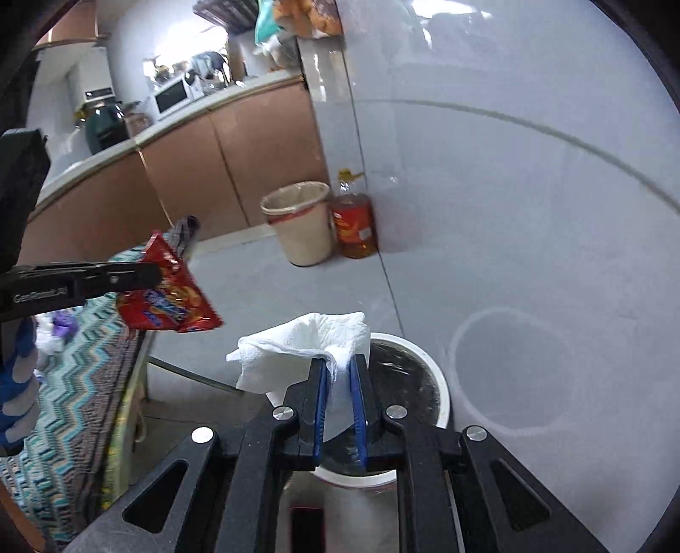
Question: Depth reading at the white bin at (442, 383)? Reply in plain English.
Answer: It's 34.3 centimetres away.

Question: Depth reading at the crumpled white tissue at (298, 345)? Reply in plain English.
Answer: It's 12.9 centimetres away.

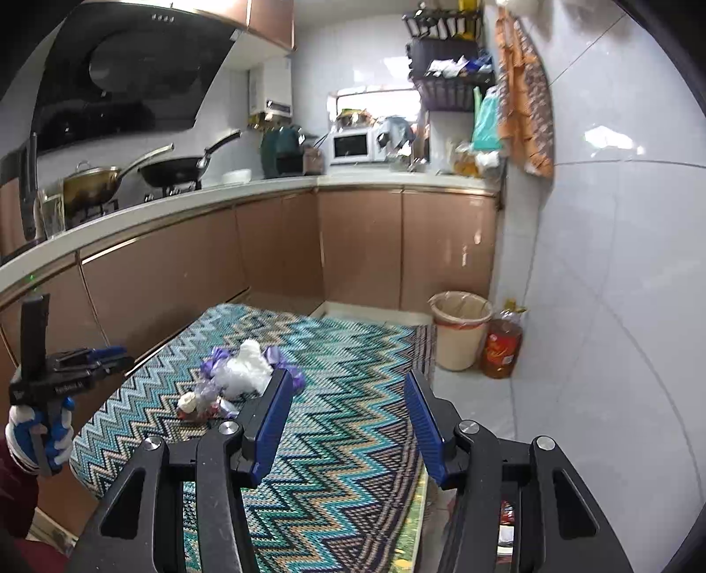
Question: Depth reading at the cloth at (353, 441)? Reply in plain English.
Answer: It's 34.2 centimetres away.

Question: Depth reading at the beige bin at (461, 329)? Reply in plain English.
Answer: It's 100.7 centimetres away.

